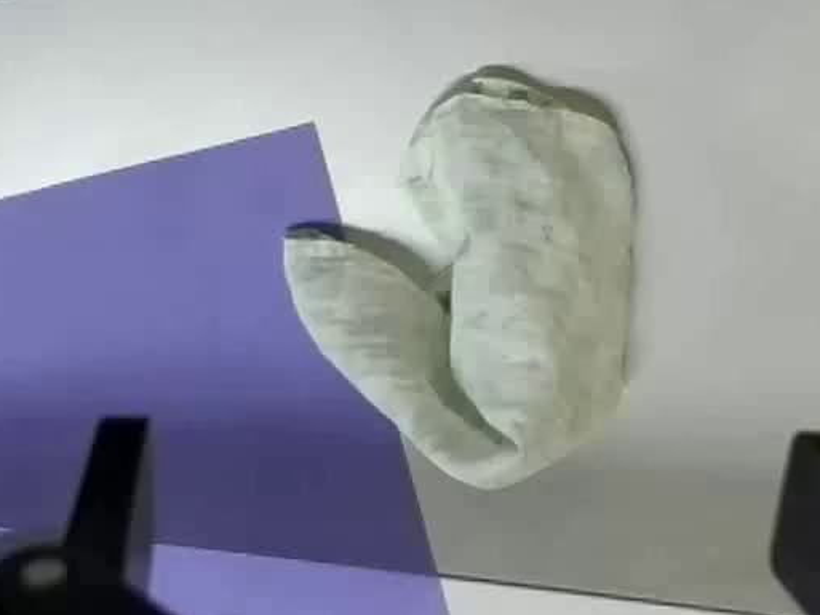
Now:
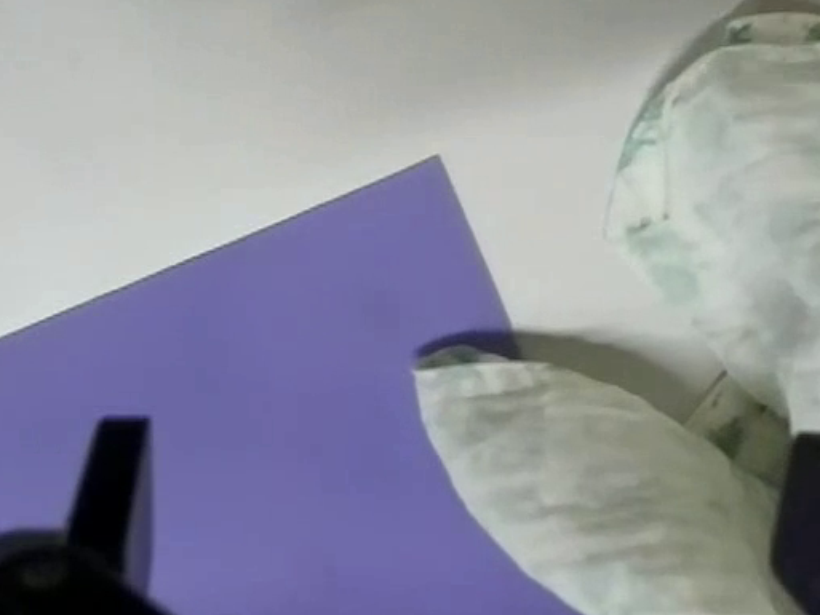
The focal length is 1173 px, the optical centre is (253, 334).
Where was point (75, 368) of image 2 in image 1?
[95, 207]
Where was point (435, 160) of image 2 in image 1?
[312, 124]
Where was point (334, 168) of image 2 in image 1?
[256, 119]
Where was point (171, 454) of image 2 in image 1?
[142, 264]
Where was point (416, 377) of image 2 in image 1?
[284, 242]
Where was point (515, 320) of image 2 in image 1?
[343, 218]
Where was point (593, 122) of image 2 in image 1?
[399, 117]
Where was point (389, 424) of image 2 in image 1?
[266, 265]
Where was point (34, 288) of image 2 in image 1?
[77, 159]
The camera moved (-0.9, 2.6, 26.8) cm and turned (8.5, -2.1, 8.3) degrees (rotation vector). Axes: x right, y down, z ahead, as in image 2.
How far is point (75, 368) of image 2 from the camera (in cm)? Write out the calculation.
Match in image 1: (95, 207)
Lens distortion: small
Without the rotation = (95, 207) rotated by (-8.5, 2.1, -8.3) degrees = (135, 402)
Shift in x = 135 − 75 = 60 px
Pixels from centre = 135 − 253 = -118 px
Depth = (focal length × move right − pixels from centre × move ahead) ÷ shift = (1173 × (-0.9) − (-118) × 26.8) ÷ 60 = (-1055.7 − (-3162.4)) ÷ 60 = 2106.7 ÷ 60 = 35.1 cm
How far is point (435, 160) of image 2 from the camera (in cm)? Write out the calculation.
Match in image 1: (312, 124)
Lens distortion: small
Without the rotation = (312, 124) rotated by (-8.5, 2.1, -8.3) degrees = (336, 290)
Shift in y = 290 − 160 = 130 px
Pixels from centre = 290 − 334 = -44 px
Depth = (focal length × move down − pixels from centre × move ahead) ÷ shift = (1173 × 2.6 − (-44) × 26.8) ÷ 130 = (3049.8 − (-1179.2)) ÷ 130 = 4229 ÷ 130 = 32.5 cm
